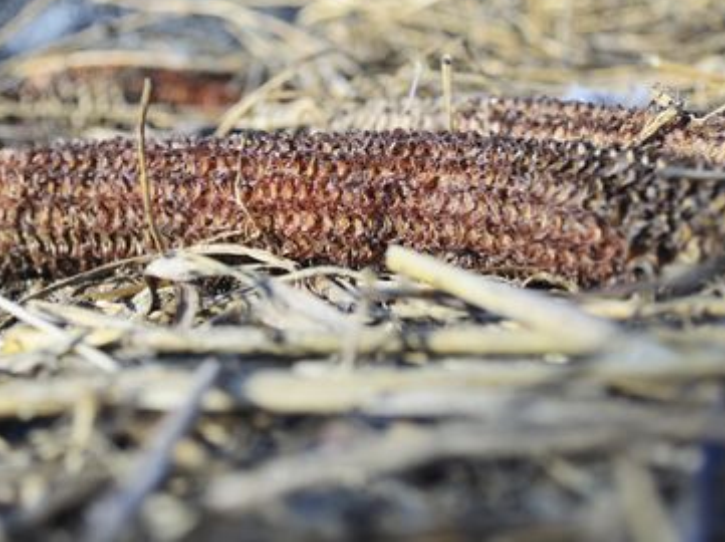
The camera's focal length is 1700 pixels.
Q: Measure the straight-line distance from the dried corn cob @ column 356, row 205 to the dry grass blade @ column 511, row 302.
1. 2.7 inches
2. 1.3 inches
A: 1. 2.7 inches
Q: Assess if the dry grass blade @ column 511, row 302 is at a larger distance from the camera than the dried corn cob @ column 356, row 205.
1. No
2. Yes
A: 1. No
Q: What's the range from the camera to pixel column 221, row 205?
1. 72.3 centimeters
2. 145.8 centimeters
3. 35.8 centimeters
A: 3. 35.8 centimeters
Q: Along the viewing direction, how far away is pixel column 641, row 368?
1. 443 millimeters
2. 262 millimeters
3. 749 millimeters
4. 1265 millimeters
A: 2. 262 millimeters
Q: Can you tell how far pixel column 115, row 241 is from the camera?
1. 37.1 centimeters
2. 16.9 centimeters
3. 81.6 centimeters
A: 1. 37.1 centimeters
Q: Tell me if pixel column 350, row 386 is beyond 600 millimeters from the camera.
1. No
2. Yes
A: 1. No
